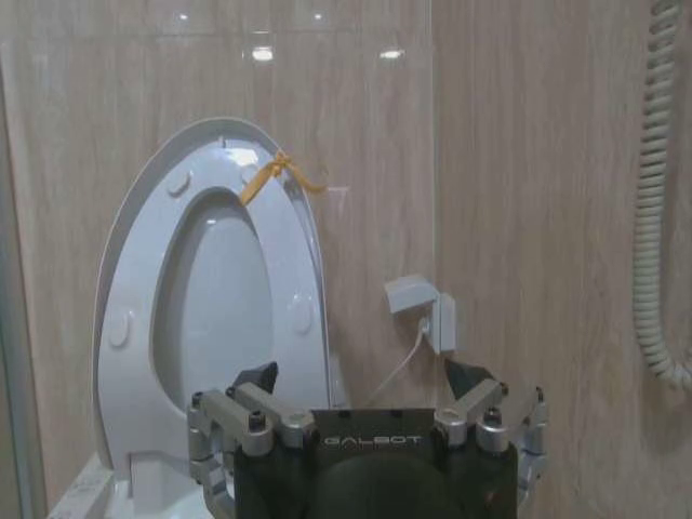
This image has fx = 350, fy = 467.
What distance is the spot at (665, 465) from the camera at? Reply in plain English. The distance from the camera to the spot at (665, 465) is 31.8 cm.
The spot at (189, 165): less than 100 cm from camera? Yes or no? yes
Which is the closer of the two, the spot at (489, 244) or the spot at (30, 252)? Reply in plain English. Of the spot at (30, 252) and the spot at (489, 244), the one nearer the lens is the spot at (489, 244).
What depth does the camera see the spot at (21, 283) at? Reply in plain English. The spot at (21, 283) lies at roughly 87.5 cm from the camera.
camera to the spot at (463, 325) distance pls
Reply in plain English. The distance from the camera to the spot at (463, 325) is 76.8 cm.
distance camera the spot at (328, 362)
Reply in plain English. The scene depth at the spot at (328, 362) is 56.2 cm.
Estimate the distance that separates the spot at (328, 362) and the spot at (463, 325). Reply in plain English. The segment joining the spot at (328, 362) and the spot at (463, 325) has a length of 35.0 cm.
